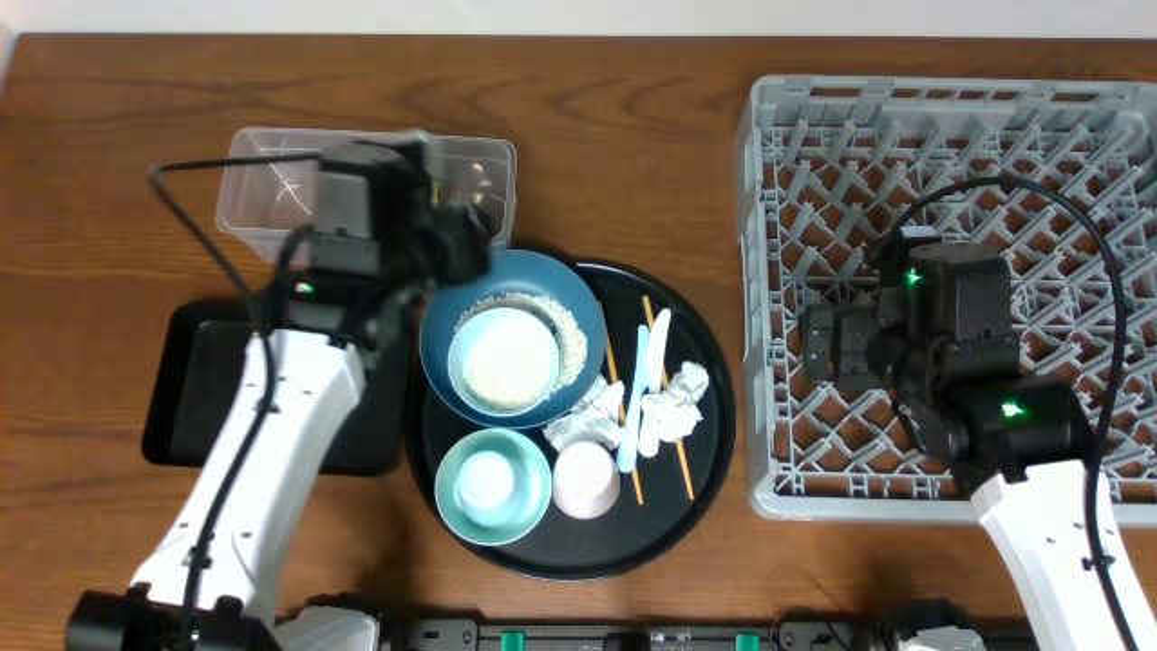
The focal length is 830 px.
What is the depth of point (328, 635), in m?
0.62
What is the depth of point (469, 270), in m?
0.69
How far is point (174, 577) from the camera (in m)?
0.41
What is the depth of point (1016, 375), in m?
0.55
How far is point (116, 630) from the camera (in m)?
0.39
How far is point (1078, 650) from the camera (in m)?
0.44
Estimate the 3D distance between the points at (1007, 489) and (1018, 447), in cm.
2.6
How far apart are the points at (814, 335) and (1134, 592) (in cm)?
29.3
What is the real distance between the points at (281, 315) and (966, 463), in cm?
44.1
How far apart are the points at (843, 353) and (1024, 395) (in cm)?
17.5
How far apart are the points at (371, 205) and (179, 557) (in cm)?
25.9
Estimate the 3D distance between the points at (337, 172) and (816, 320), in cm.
39.0
